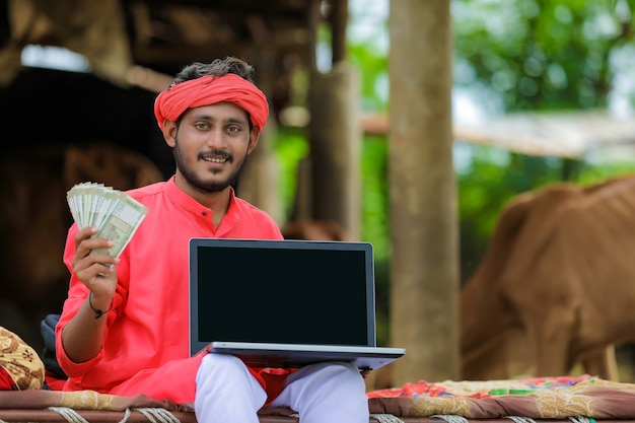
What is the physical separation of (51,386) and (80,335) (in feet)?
3.97

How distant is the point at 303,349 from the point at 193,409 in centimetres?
47

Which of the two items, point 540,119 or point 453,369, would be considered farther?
point 540,119

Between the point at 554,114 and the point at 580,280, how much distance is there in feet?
42.5

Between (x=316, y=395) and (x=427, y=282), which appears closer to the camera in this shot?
(x=316, y=395)

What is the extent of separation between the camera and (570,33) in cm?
3145

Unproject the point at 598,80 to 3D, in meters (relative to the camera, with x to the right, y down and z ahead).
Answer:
(4.68, -2.18, 31.74)

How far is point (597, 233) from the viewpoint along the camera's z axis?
14022 millimetres

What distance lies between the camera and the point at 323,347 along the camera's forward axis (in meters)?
4.96

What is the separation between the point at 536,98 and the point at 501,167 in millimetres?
3216

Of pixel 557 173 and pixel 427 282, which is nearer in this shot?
pixel 427 282

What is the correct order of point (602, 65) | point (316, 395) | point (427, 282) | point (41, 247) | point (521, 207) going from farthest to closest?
1. point (602, 65)
2. point (41, 247)
3. point (521, 207)
4. point (427, 282)
5. point (316, 395)

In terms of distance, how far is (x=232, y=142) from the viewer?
5772mm

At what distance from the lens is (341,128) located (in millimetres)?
15520

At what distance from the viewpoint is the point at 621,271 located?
13.8 metres

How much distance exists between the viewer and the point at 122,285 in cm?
569

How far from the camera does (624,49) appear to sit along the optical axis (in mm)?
31634

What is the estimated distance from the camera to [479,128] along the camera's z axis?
76.4 ft

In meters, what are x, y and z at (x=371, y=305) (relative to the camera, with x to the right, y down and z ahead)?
(0.15, 0.27, 5.41)

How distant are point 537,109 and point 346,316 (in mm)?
27037

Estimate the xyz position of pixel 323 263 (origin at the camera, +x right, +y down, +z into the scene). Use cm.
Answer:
(2, 15, 544)

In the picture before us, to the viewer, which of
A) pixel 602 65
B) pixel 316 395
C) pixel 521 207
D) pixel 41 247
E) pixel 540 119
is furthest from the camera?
pixel 602 65

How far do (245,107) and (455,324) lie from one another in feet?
17.4
